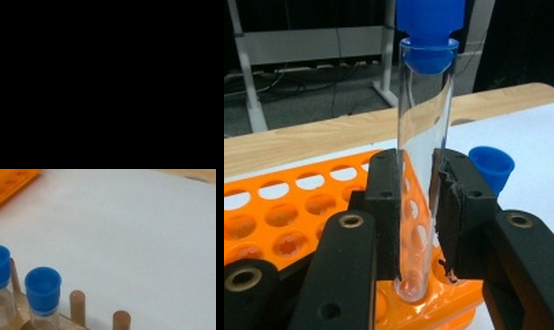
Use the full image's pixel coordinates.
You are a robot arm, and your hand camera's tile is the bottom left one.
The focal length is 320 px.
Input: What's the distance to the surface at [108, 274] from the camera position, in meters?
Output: around 0.307 meters
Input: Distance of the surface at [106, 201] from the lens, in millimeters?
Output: around 387 millimeters
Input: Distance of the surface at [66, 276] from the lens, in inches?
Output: around 12.0 inches
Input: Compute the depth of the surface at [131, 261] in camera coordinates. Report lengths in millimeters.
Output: around 319 millimeters
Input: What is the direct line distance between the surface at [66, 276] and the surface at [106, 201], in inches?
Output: around 4.8 inches
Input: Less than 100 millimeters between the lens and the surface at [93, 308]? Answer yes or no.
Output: no
